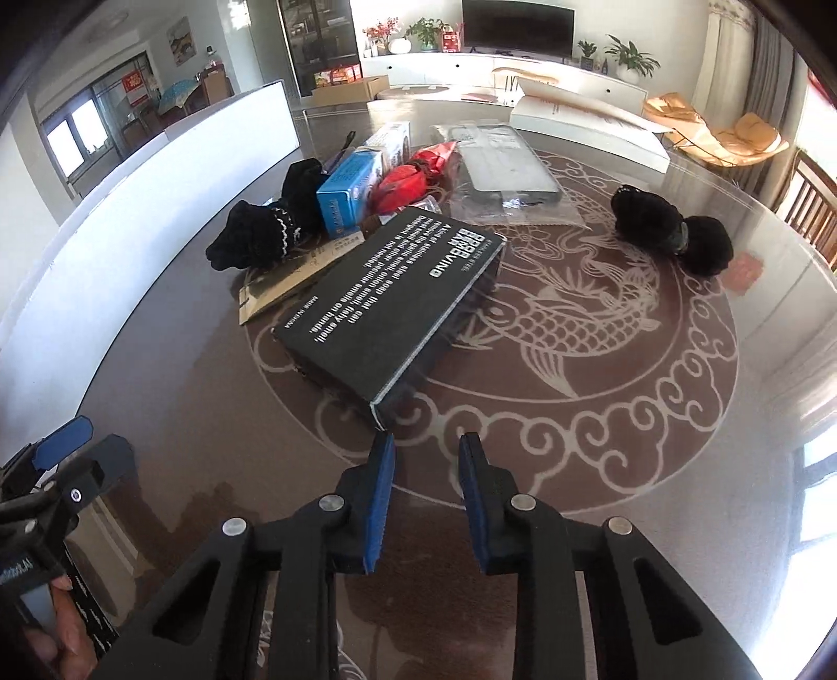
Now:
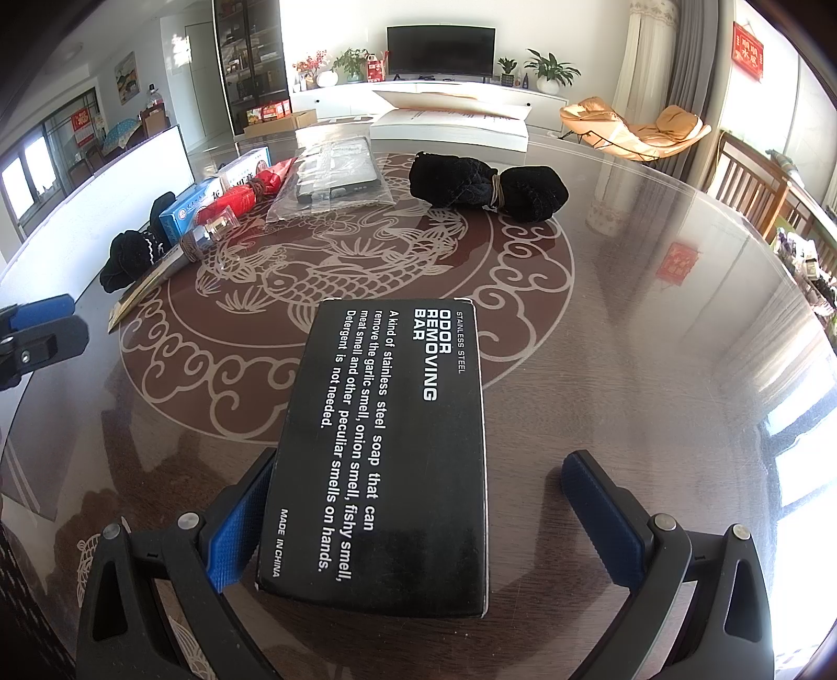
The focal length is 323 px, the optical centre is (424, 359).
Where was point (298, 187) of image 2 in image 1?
[475, 182]
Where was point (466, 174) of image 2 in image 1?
[675, 222]
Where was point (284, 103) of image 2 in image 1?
[354, 68]
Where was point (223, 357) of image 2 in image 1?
[452, 406]
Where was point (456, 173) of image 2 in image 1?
[665, 218]
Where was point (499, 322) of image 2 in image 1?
[701, 392]
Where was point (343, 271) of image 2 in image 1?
[568, 311]
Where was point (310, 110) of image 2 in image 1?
[382, 75]
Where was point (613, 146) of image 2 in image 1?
[694, 147]
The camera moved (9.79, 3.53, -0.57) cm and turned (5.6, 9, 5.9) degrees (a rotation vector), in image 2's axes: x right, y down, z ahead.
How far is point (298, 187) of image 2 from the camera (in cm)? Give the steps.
Same point in image 1: (475, 182)
Lens distortion: too large to triangulate
Depth: about 23.5 cm
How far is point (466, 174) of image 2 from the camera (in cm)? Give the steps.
Same point in image 1: (675, 222)
Lens distortion: too large to triangulate
Depth: about 18.8 cm
